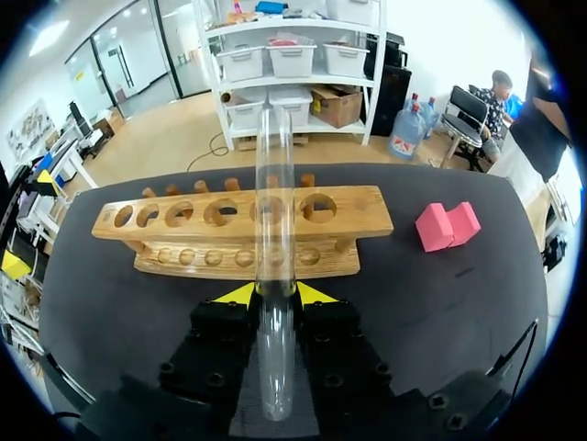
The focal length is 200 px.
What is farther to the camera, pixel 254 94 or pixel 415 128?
pixel 254 94

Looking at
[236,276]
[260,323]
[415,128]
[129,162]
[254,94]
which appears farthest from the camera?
[129,162]

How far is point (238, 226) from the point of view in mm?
109

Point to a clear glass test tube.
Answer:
[274, 231]

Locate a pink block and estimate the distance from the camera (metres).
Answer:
(447, 225), 0.149 metres

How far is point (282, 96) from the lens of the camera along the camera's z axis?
4.052 feet

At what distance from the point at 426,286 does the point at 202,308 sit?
20.8cm

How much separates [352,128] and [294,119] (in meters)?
0.476

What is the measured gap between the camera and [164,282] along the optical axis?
0.172 meters

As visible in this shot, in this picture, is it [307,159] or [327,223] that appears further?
[307,159]

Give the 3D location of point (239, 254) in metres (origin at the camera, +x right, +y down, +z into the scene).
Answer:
(-0.038, 0.038, 0.173)

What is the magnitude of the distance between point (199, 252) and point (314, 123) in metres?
1.464

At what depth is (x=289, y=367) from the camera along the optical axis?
0.252 feet

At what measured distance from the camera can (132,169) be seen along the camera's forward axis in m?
1.600

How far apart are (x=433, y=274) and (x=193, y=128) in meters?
2.306

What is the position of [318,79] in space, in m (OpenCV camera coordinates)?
(0.242, -0.878, 1.031)

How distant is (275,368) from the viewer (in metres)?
0.075

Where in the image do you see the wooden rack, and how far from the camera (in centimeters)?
[244,215], 11.3 centimeters

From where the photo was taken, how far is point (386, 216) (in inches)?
4.14

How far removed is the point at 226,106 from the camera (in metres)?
1.191
